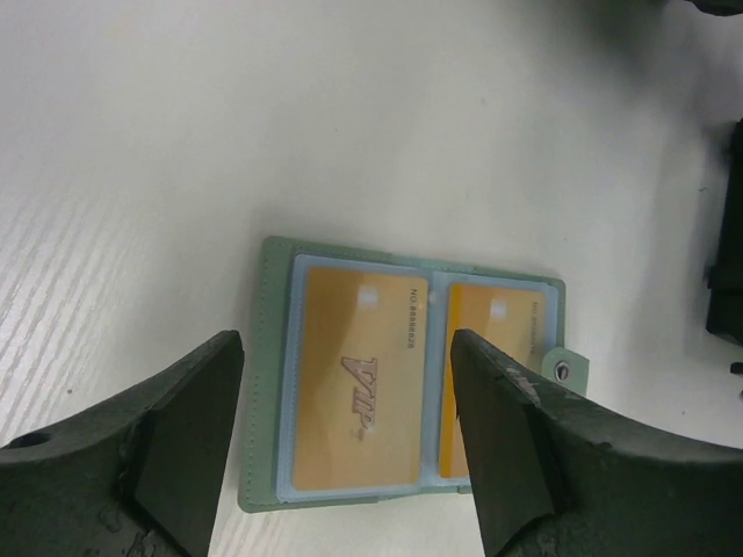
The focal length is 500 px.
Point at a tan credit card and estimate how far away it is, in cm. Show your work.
Position in the image: (360, 383)
Edges: (354, 486), (367, 272)
Span in the image = sqrt((367 - 354)^2 + (486 - 272)^2) = 214 px
Physical span ≈ 8.5 cm
Distance from the camera = focal length * physical span / span in the image = 500 * 8.5 / 214 = 19.9 cm
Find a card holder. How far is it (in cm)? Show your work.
Position in the image: (353, 432)
Edges: (407, 495), (426, 260)
Span in the image = sqrt((426 - 407)^2 + (495 - 260)^2) = 236 px
Physical span ≈ 10.0 cm
Distance from the camera = focal length * physical span / span in the image = 500 * 10.0 / 236 = 21.2 cm
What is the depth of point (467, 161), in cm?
24.1
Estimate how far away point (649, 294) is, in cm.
28.4
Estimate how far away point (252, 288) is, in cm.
19.8
